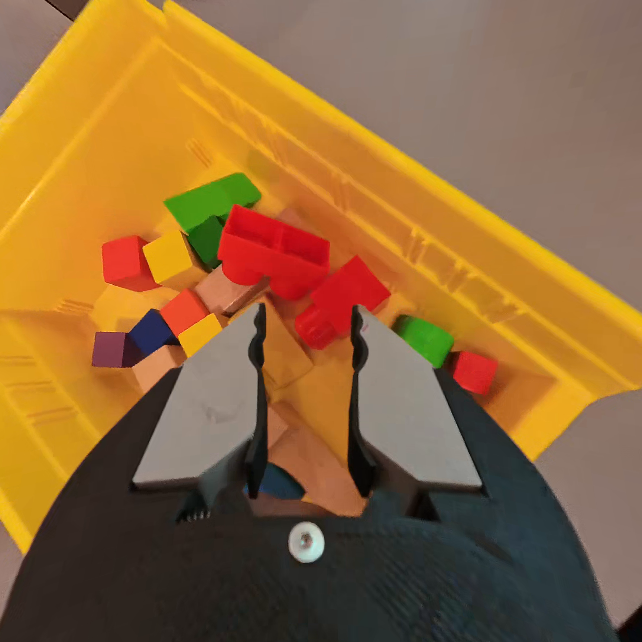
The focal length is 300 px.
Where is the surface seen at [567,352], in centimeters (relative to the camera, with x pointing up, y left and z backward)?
(-1.4, -10.0, -12.6)

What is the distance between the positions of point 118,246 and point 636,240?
332mm

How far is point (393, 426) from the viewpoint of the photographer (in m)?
0.074

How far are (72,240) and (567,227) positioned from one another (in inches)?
12.74

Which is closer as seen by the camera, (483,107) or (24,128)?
(24,128)

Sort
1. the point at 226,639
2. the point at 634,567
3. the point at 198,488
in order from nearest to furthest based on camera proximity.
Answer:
the point at 226,639, the point at 198,488, the point at 634,567

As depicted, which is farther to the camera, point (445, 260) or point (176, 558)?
point (445, 260)

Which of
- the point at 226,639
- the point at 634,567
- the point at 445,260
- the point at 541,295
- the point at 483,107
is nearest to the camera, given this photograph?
the point at 226,639

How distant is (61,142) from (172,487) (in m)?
0.204

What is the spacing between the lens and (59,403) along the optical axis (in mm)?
171

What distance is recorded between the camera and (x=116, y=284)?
0.697 ft

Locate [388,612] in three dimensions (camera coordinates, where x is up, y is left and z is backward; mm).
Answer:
(-41, -9, -41)

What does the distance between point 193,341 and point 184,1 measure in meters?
0.306

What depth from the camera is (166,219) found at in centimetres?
24.0

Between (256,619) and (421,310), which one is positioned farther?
(421,310)

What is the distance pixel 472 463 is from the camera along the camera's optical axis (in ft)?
0.216

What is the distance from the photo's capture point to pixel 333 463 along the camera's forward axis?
0.608ft

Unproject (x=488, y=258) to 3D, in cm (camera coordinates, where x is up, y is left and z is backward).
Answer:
(2.3, -6.3, -11.6)

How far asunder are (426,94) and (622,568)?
317 millimetres

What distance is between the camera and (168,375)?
0.088 m

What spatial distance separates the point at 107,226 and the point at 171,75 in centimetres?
10.5

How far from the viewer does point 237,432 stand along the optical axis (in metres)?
0.071

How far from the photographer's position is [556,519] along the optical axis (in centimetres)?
5.7
